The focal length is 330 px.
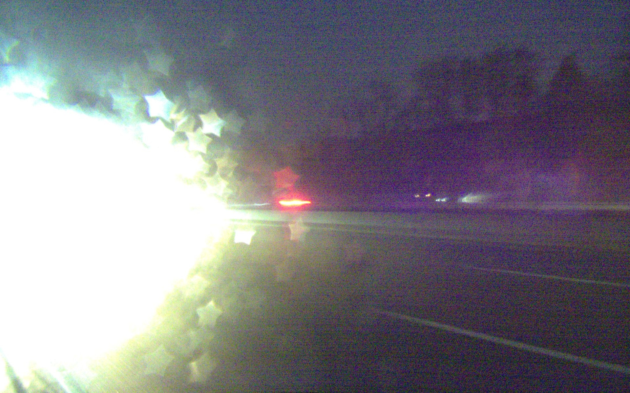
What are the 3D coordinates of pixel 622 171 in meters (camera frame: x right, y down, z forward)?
(27.63, -2.05, 28.96)

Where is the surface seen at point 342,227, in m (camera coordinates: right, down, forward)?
(1.54, 1.49, 15.72)

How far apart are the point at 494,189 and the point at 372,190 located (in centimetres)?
1547

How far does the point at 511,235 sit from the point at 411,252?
419 centimetres

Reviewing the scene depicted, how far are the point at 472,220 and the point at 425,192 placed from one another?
95.0ft

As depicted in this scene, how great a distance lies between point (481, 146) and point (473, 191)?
22.5ft

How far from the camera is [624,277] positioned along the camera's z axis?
5.84 metres

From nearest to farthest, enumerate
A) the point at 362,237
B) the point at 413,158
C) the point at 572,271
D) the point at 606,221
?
1. the point at 572,271
2. the point at 606,221
3. the point at 362,237
4. the point at 413,158

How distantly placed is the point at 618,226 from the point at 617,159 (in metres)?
29.7

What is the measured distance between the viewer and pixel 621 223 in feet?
30.5

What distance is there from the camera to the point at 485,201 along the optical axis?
33173mm

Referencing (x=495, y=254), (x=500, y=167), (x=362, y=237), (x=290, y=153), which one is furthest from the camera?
(x=290, y=153)

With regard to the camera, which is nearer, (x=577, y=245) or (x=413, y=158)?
(x=577, y=245)

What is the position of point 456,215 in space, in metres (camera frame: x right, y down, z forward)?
(5.49, 0.74, 12.28)

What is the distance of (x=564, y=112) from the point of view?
39764 mm

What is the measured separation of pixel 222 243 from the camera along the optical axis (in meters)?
11.9

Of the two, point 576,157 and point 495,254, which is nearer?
point 495,254

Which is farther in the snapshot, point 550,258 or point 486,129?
point 486,129

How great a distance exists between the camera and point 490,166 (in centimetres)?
3660

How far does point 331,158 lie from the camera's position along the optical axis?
57.0m

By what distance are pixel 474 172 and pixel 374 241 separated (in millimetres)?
29912

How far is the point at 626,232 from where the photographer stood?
919cm

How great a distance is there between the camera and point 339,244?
11155 mm
